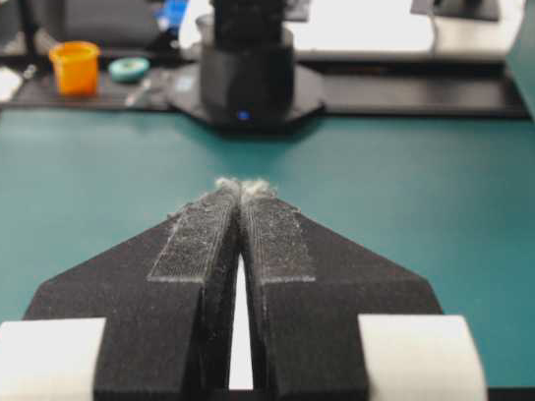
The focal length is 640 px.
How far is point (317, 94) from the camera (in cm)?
83.4
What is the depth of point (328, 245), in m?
0.105
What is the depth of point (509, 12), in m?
1.136
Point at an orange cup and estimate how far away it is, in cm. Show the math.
Location: (74, 66)
Edge pixels: (53, 69), (98, 69)
Size in pixels = 98 − 53 = 45 px
Real size ≈ 5.8 cm
Depth = focal length × real size / size in pixels = 640 × 5.8 / 45 = 82.5 cm
